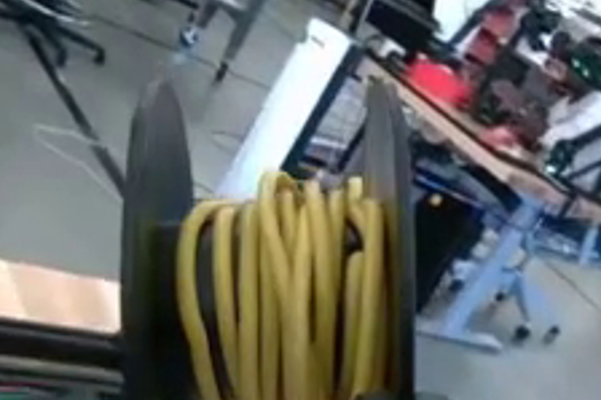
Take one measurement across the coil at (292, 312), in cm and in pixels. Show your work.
Actual size ≈ 3.0 cm
Edges: (178, 312), (390, 312)
Size in the image = 390 - 178 = 212 px
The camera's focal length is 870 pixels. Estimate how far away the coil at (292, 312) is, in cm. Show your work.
Distance = focal length × actual size / size in the image = 870 × 3.0 / 212 = 12.3 cm
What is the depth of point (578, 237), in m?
3.550
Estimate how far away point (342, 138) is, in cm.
391.9
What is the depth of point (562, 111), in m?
3.296
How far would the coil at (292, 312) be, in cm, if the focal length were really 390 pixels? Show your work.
Distance = focal length × actual size / size in the image = 390 × 3.0 / 212 = 5.5 cm
